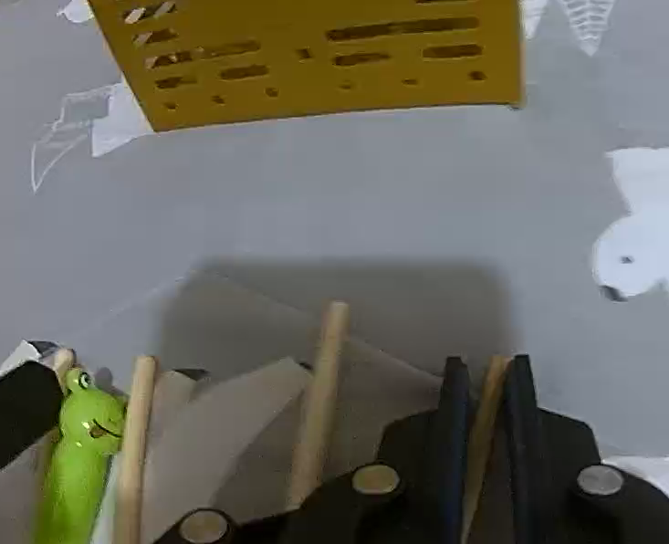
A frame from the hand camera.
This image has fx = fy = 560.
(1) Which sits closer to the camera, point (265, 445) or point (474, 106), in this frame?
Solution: Point (265, 445).
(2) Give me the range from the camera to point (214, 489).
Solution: 12.8 cm.
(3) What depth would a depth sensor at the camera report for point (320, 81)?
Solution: 18.5 cm.
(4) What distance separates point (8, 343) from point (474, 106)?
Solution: 18.4 cm.
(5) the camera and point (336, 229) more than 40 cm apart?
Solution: No.
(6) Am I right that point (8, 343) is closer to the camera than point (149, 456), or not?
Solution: No.
